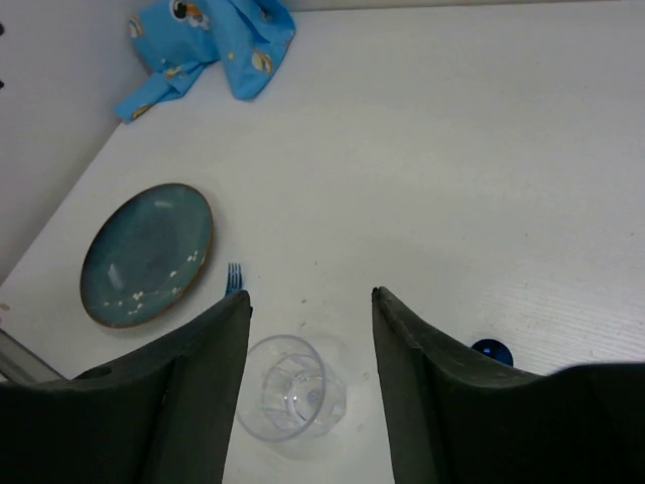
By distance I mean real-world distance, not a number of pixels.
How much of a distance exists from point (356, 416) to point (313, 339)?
3.51 inches

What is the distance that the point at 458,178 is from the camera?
1.466 ft

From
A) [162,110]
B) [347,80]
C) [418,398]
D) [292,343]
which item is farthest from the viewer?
[162,110]

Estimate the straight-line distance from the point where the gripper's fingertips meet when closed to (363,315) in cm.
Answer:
27.5

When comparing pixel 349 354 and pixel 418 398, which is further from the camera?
pixel 349 354

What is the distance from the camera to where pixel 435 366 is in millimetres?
75

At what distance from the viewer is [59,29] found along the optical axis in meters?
0.65

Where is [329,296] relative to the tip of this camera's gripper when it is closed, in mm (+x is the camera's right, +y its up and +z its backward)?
(10, -38, -289)

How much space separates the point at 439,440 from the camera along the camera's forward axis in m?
0.06

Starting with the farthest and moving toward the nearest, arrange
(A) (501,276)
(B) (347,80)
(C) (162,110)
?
(C) (162,110)
(B) (347,80)
(A) (501,276)

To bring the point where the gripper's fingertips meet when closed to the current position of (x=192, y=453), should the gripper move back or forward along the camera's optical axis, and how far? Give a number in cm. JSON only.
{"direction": "back", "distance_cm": 6.7}

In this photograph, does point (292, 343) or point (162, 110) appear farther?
point (162, 110)

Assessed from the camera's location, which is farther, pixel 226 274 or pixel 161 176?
pixel 161 176

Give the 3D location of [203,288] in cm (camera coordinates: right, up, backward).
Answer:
(-15.3, -5.6, -50.3)

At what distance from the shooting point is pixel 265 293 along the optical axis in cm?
46.9

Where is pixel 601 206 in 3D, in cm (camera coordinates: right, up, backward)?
(26.8, 3.7, -38.1)

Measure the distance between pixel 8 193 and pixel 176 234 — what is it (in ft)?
1.11

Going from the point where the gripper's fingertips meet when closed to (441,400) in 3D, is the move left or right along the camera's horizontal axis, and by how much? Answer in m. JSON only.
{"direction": "right", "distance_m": 0.023}

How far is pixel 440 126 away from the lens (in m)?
0.49

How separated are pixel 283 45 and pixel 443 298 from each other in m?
0.51

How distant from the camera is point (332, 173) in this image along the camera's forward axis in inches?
20.24

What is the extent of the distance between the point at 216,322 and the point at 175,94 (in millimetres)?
728

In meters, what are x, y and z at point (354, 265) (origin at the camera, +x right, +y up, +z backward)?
(0.033, -0.023, -0.445)

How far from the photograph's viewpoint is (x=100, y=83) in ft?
2.37

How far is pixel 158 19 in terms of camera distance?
695 millimetres

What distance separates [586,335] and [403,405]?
32.8 centimetres

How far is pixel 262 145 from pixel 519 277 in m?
0.39
